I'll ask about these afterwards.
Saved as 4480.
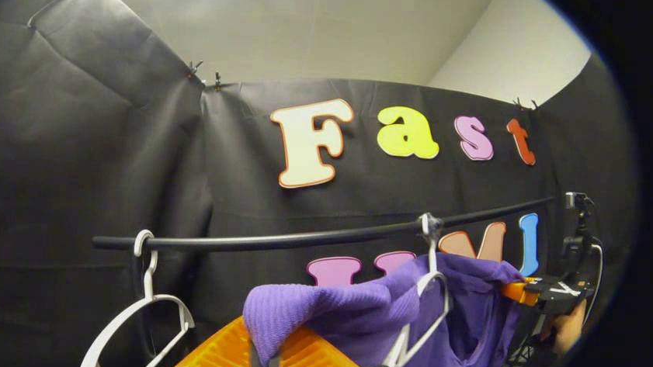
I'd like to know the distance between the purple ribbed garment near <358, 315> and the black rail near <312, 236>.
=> The Euclidean distance from the purple ribbed garment near <358, 315> to the black rail near <312, 236> measures 12.2 cm.
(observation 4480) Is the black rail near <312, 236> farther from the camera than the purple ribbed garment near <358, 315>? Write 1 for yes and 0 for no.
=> 1
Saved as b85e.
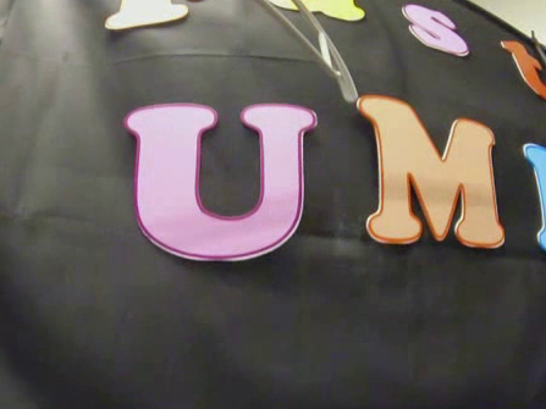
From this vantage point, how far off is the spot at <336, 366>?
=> By my estimate, the spot at <336, 366> is 51.7 cm from the camera.
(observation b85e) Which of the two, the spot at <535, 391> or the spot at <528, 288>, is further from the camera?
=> Of the spot at <535, 391> and the spot at <528, 288>, the one sitting further away is the spot at <528, 288>.
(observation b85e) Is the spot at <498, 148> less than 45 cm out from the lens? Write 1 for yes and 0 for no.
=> 0
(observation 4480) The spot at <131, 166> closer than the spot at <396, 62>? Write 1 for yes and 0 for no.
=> 1
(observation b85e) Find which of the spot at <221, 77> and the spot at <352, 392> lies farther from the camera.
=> When the spot at <221, 77> and the spot at <352, 392> are compared by camera distance, the farther is the spot at <221, 77>.
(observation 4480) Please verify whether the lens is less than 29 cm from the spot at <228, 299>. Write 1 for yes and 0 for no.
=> 0
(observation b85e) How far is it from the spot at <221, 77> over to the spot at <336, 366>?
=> From the spot at <221, 77> to the spot at <336, 366> it is 54.8 cm.
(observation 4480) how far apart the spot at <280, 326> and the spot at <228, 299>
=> Between the spot at <280, 326> and the spot at <228, 299>, the distance is 52.9 cm.
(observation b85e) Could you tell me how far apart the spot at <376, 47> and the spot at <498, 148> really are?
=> The distance separating the spot at <376, 47> and the spot at <498, 148> is roughly 32.8 cm.
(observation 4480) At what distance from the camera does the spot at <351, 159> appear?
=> The camera sees the spot at <351, 159> at a depth of 73.7 cm.
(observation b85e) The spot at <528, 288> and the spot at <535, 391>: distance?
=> A string stretched from the spot at <528, 288> to the spot at <535, 391> would measure 21.7 cm.
